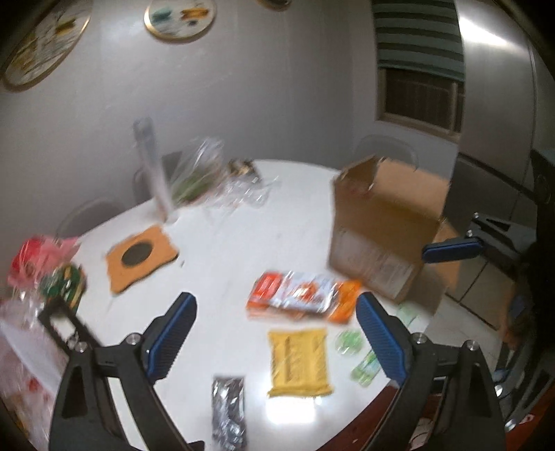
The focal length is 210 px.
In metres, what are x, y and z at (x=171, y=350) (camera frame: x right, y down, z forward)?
(-0.046, 0.051, 0.075)

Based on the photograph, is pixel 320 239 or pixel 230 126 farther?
pixel 230 126

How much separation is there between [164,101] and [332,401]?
1.269 metres

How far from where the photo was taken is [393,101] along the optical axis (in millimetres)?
1441

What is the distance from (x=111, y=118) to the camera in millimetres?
683

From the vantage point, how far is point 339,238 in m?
0.320

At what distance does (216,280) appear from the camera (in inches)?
14.83

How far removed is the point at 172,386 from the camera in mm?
215

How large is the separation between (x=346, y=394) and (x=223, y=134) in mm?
1296

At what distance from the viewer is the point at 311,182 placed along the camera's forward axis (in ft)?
2.240

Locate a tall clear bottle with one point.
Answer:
[153, 173]

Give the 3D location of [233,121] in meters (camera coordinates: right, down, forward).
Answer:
(-0.261, -0.678, 1.134)

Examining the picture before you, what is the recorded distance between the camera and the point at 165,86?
785 mm

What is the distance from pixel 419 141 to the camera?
1.400m

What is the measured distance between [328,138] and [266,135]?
2.243ft

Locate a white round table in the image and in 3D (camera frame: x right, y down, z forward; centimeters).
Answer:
(243, 239), at (-7.4, 1.2, 46.7)

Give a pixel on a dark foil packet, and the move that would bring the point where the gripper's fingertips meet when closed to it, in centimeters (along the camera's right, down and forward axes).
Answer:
(229, 409), offset (-5.9, 18.5, 6.4)

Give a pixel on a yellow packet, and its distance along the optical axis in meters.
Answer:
[298, 361], 0.235 meters

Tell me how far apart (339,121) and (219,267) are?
6.010ft

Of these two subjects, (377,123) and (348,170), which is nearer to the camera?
(348,170)

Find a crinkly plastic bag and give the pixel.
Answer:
[198,177]

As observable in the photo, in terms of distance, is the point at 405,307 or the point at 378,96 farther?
the point at 378,96

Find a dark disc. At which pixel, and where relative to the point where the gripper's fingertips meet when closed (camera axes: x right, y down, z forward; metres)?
(139, 257), offset (-0.323, 0.019, 0.294)
